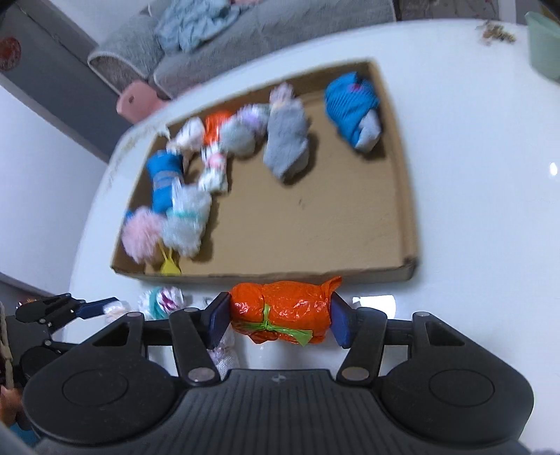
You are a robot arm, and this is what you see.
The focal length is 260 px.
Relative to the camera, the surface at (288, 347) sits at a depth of 7.4 in.
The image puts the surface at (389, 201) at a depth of 7.6 in.
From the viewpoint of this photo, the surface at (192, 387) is 2.1 in away.
